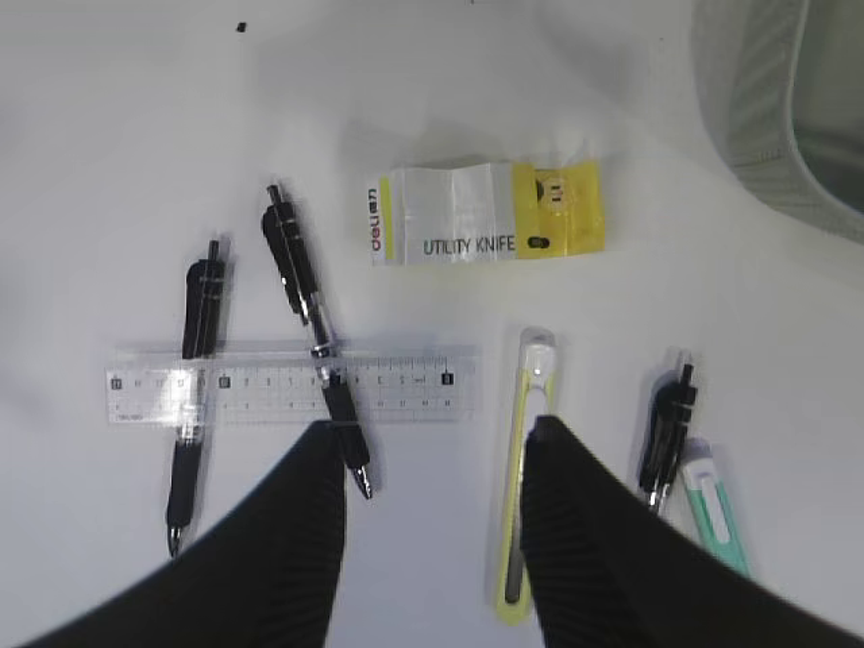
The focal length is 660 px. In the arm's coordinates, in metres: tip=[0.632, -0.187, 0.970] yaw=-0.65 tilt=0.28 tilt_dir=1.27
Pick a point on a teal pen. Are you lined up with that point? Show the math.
Teal pen: pixel (706, 493)
Spot straight below the gripper: (459, 288)
Gap right in the picture ~ 0.106 m
Gap up in the picture ~ -0.084 m
Picture right, in the arm's axes = (cos(yaw), sin(yaw)) = (cos(-0.65), sin(-0.65)) = (0.796, -0.605)
Picture up, in the arm's axes = (-sin(yaw), cos(yaw)) = (0.605, 0.796)
Move = gap right * picture right + gap up * picture up = 0.106 * (0.796, -0.605) + (-0.084) * (0.605, 0.796) = (0.034, -0.131) m
Goal = tip + move = (0.632, -0.187) + (0.034, -0.131) = (0.666, -0.318) m
Length of the move = sqrt(0.034**2 + (-0.131)**2) = 0.135 m
Lined up (within 0.02 m)? 0.135 >= 0.02, so no
